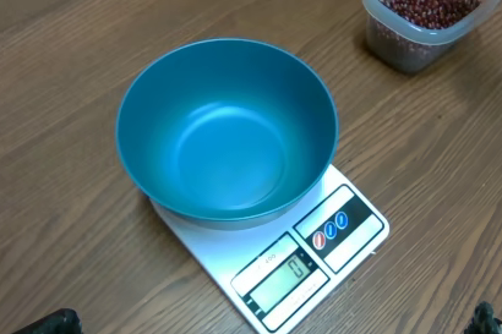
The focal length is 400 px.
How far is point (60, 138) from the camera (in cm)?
40.6
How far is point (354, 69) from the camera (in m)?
0.469
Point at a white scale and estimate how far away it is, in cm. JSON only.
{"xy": [276, 263], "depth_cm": 33.8}
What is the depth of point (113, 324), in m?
0.327
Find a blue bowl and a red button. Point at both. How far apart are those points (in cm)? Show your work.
Blue bowl: at (227, 129), depth ≈ 37.1 cm
Red button: at (320, 239), depth ≈ 35.1 cm
Difference in the image plane ≈ 13.1 cm
Depth difference = 37.1 - 35.1 = 2.0 cm
Distance = √(difference in the image plane² + depth difference²) = √(13.1² + 2.0²) = 13.3 cm
